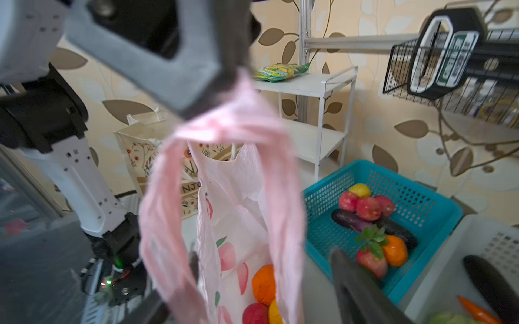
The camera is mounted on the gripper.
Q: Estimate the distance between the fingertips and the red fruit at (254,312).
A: Approximately 31.3 cm.
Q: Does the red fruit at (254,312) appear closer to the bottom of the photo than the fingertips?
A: Yes.
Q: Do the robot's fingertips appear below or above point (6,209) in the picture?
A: Below.
